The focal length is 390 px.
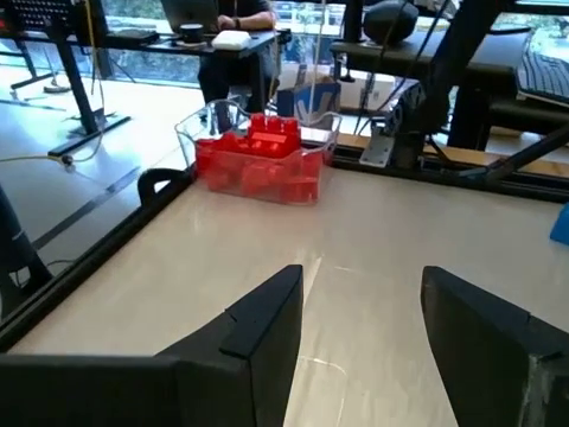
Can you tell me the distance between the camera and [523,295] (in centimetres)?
45.7

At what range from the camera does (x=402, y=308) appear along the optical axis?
1.472 ft

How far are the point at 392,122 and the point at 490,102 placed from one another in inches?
13.85

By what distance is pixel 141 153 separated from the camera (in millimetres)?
2773

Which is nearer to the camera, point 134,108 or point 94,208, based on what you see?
point 94,208

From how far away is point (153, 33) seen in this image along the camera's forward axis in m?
2.143

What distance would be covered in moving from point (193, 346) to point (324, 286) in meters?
0.431

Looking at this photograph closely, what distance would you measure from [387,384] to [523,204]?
17.26 inches

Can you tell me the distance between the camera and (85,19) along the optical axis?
2052 millimetres

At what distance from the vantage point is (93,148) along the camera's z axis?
2855 mm

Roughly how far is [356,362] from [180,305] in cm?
21.5

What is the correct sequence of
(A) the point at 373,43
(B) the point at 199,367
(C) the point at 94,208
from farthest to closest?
(C) the point at 94,208 → (A) the point at 373,43 → (B) the point at 199,367

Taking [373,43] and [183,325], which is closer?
[183,325]

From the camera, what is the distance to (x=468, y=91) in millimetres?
881

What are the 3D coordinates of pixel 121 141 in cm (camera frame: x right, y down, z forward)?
(-119.7, -52.9, 294.2)

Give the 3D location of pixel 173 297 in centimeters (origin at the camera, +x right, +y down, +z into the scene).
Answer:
(-13.4, 10.2, 47.7)

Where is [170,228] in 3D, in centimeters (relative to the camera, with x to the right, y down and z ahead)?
(-17.0, 2.3, 59.2)

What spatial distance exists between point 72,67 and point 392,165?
9.076 feet

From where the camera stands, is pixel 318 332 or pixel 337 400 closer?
pixel 337 400

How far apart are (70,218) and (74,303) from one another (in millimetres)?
1892

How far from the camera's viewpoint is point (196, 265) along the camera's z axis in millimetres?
525

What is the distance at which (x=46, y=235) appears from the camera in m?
2.030

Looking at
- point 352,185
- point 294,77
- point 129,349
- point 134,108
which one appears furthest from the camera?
point 134,108
